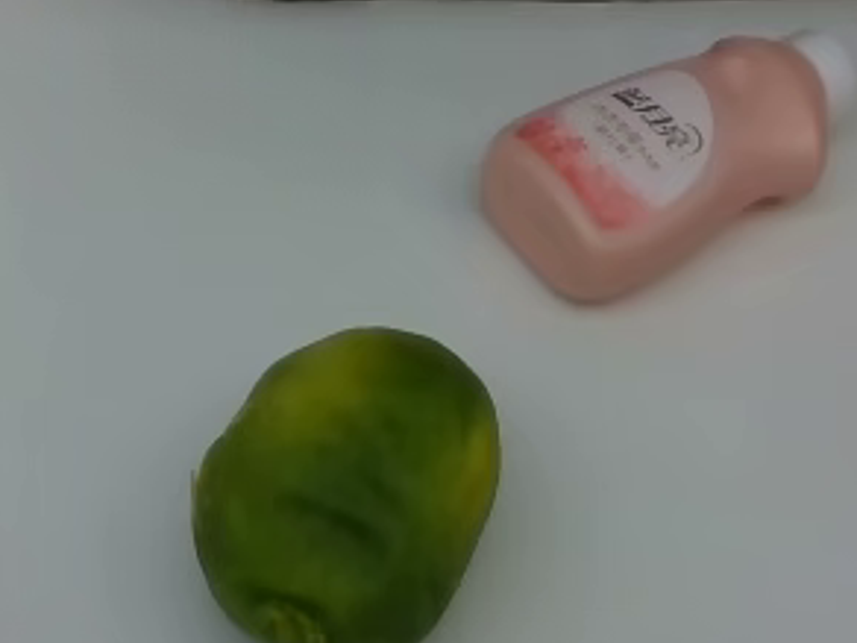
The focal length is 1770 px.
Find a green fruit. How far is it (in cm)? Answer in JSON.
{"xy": [347, 485], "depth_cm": 35.8}
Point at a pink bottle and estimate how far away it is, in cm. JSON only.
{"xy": [620, 177], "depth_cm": 43.3}
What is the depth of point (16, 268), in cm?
45.0
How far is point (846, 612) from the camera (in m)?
0.401
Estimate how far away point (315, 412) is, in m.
0.366
